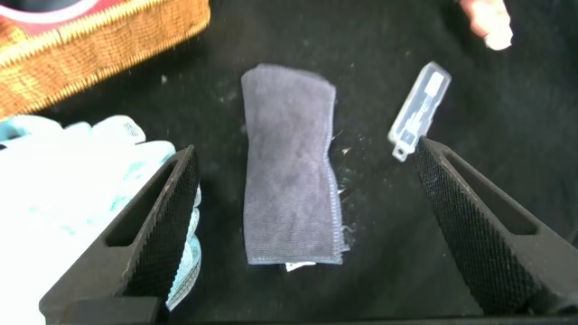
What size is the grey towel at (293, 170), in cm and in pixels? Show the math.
Physical size ≈ 17.2 cm
Edge pixels: (291, 70), (295, 262)
Size in pixels = √((295 − 291)² + (262 − 70)²) = 192 px
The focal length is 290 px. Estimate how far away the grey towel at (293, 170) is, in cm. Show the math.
Distance = focal length × physical size ÷ size in pixels = 290 × 17.2 ÷ 192 = 26.0 cm
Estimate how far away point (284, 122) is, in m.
0.263
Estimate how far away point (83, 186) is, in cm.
15.6
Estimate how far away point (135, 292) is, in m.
0.067
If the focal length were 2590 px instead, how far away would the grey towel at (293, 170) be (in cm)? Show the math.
Distance = focal length × physical size ÷ size in pixels = 2590 × 17.2 ÷ 192 = 232.0 cm
